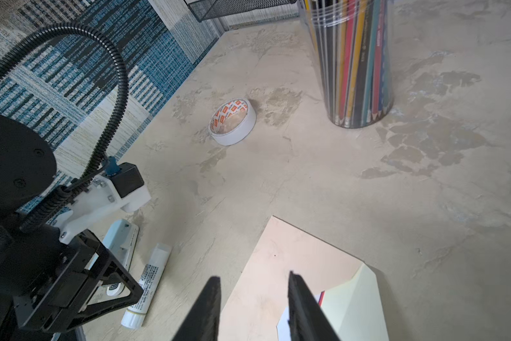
1. Check: the white glue stick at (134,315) lies to the left of the end effector? Return a boolean.
true
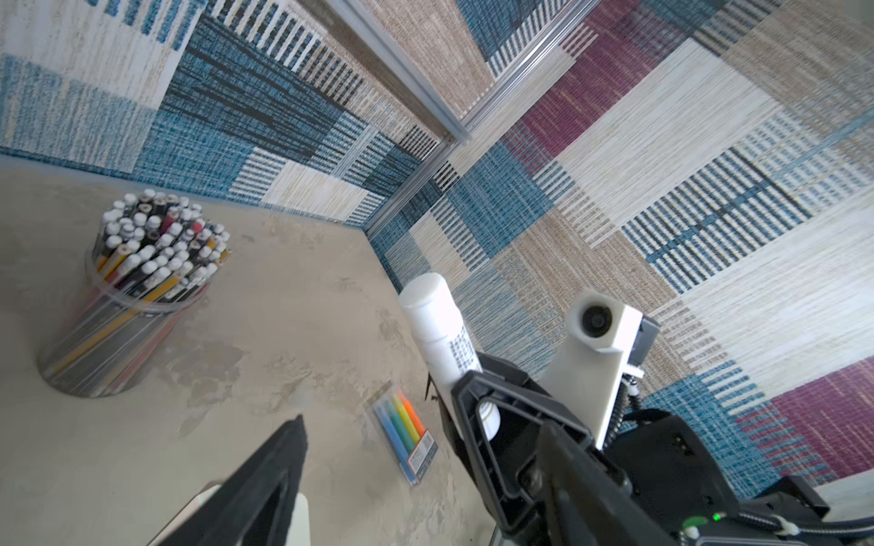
2. Check: the white glue stick lies to the left of the end effector? Return a boolean.
false
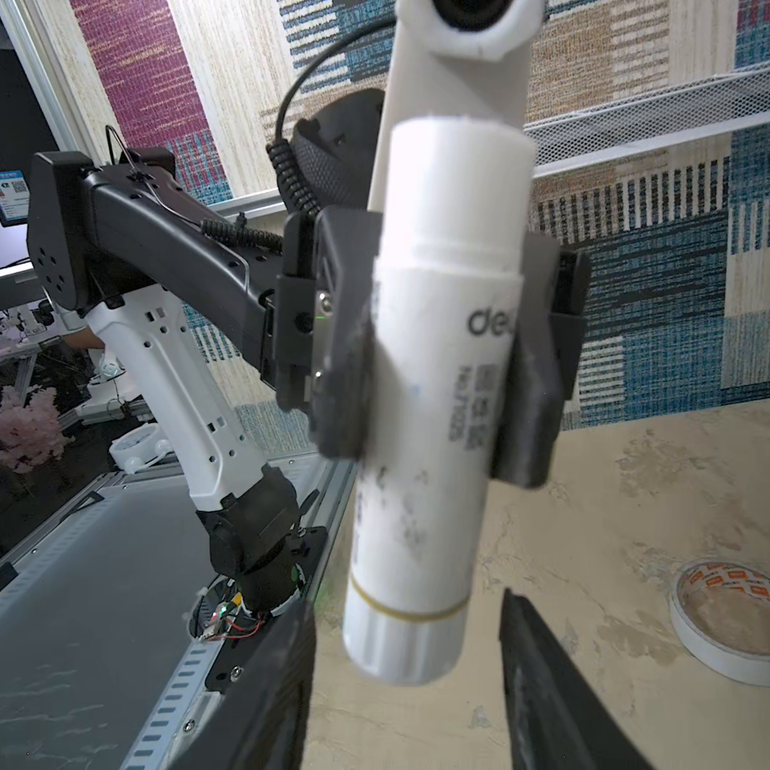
3. Check: the tape roll at (705,575) lies to the left of the end effector? Return a boolean.
false
